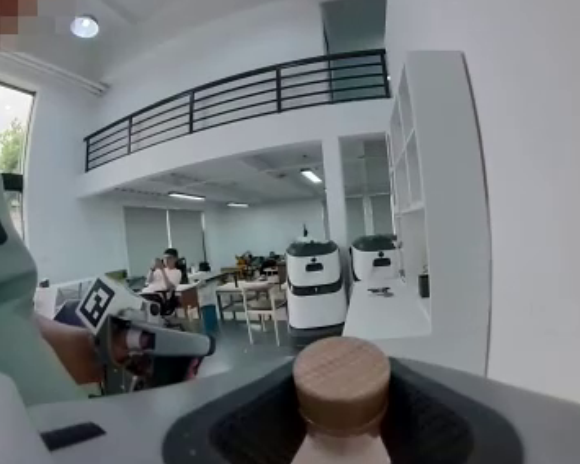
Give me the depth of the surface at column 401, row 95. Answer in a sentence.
The surface at column 401, row 95 appears at a camera distance of 1.061 m.
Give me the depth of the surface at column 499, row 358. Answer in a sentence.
The surface at column 499, row 358 appears at a camera distance of 0.651 m.
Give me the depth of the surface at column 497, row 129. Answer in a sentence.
The surface at column 497, row 129 appears at a camera distance of 0.603 m.
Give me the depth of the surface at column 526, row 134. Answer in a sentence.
The surface at column 526, row 134 appears at a camera distance of 0.455 m.
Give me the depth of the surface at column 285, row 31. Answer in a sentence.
The surface at column 285, row 31 appears at a camera distance of 3.448 m.
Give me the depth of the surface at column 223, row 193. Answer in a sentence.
The surface at column 223, row 193 appears at a camera distance of 6.287 m.
